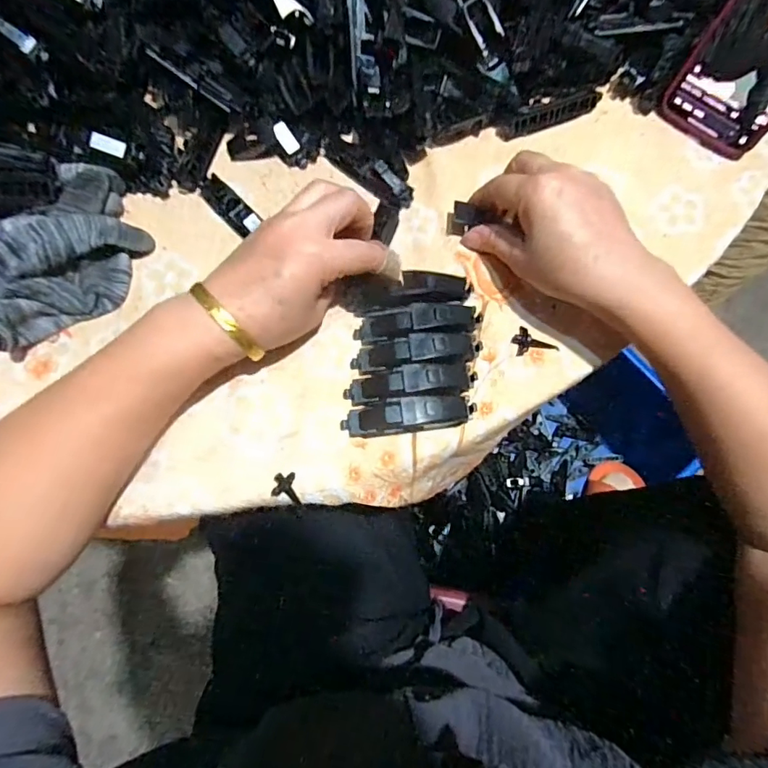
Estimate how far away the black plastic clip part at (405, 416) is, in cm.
30.5
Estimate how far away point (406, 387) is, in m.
0.301
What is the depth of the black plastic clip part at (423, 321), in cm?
32.2
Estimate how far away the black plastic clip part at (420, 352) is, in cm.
31.9
